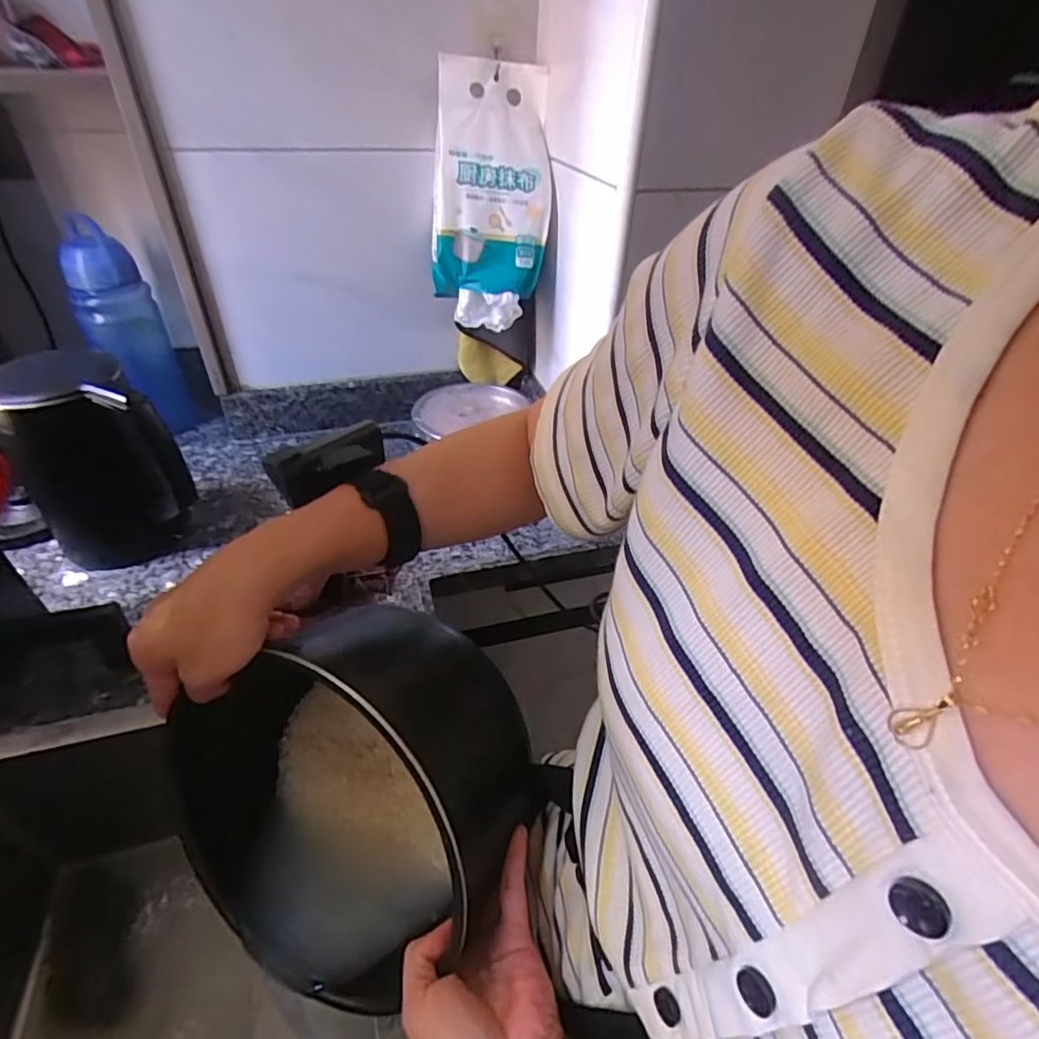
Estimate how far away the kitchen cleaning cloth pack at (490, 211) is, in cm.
74.3
